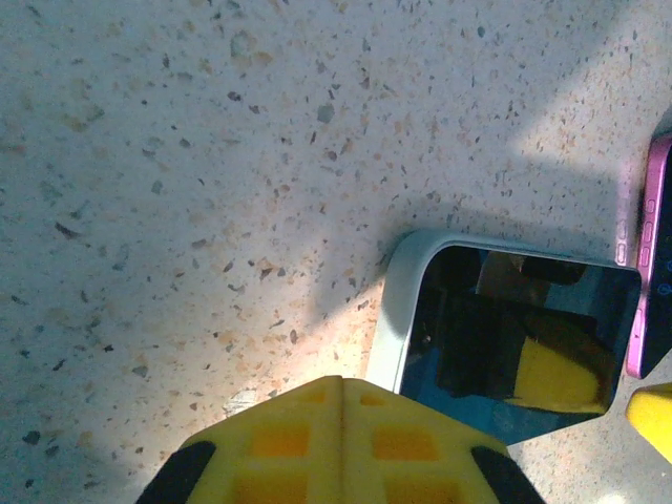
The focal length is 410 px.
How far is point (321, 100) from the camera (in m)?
0.095
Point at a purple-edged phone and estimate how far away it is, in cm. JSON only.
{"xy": [649, 343], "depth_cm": 24.0}
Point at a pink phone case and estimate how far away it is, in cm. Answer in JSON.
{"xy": [662, 146], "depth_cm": 20.4}
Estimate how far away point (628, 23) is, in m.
0.175
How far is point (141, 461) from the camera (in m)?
0.084
